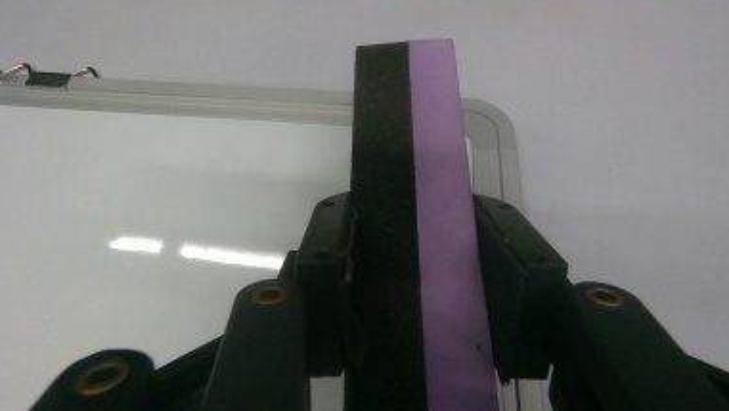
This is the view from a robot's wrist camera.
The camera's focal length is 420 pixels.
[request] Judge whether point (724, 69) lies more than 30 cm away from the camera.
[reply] no
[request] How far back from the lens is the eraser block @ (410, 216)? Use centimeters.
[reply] 8.2 cm
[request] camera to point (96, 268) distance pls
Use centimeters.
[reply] 14.3 cm
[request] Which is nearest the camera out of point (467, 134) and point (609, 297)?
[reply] point (609, 297)
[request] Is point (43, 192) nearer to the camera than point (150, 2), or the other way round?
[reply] point (43, 192)
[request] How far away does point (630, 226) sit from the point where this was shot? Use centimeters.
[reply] 15.7 cm
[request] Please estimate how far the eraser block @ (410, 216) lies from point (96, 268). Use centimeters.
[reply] 11.9 cm
